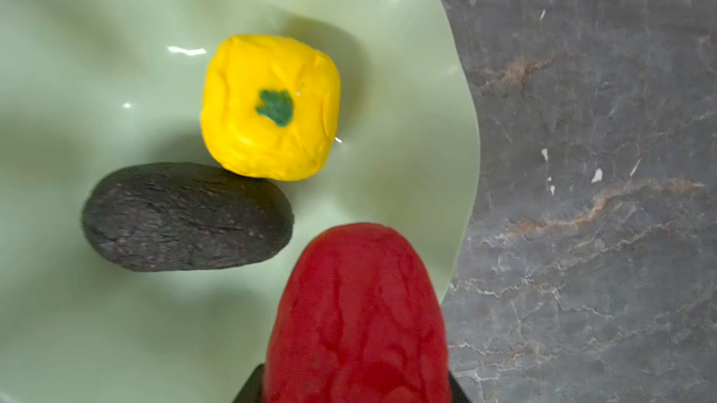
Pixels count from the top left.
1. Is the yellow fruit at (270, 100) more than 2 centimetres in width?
Yes.
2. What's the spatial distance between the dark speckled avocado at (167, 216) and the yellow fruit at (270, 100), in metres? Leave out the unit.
0.067
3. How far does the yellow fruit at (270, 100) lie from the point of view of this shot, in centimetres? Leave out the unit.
13.4
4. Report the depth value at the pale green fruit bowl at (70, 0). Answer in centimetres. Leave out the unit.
13.5
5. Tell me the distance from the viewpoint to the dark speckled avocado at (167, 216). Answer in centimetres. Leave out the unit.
14.8
